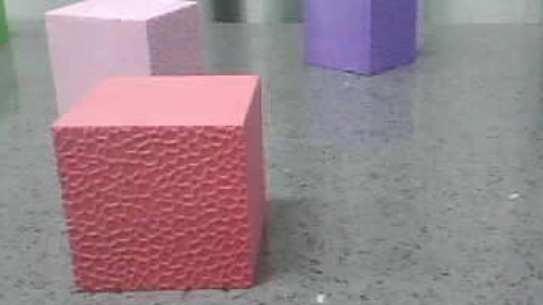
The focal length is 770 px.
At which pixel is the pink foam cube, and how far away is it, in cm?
(112, 36), 40.9 cm
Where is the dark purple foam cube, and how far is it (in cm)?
(365, 24), 51.8 cm
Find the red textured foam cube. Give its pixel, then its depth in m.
(164, 176), 0.249 m
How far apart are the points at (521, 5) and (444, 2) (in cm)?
7.8
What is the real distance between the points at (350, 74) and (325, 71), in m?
0.02
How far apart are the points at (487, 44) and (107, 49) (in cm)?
39.3
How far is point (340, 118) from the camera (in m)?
0.56
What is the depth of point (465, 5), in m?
0.71
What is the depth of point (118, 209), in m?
0.25
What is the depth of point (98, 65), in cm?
41.9
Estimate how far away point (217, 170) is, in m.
0.25
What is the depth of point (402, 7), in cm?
54.2
